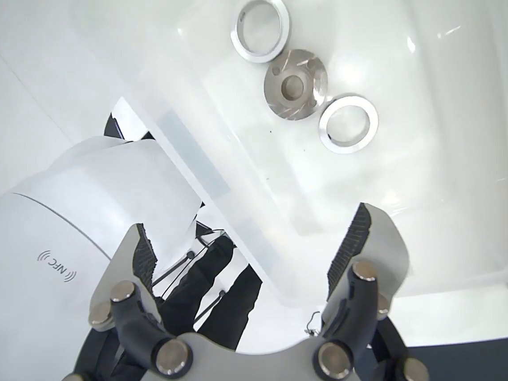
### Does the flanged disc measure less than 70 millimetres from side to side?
Yes

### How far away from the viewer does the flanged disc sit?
Approximately 175 millimetres

